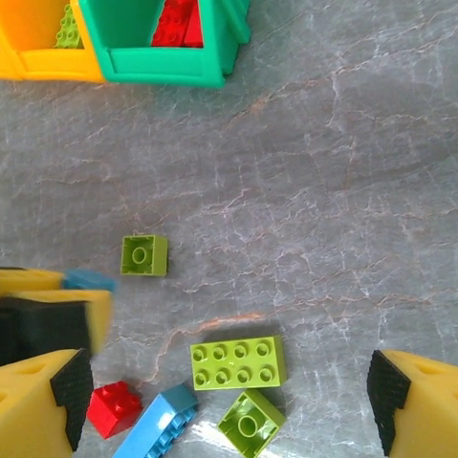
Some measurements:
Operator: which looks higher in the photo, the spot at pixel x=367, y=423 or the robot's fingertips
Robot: the robot's fingertips
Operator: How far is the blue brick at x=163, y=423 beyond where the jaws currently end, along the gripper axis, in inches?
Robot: about 4.0 in
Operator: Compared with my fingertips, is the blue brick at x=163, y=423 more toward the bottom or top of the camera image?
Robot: bottom
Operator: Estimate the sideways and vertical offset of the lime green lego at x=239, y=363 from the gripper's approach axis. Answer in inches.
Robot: right by 0.3 in, down by 4.8 in
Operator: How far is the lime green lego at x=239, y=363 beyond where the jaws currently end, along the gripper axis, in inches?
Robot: about 4.7 in
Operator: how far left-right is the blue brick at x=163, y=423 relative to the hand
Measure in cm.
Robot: left by 4.5 cm
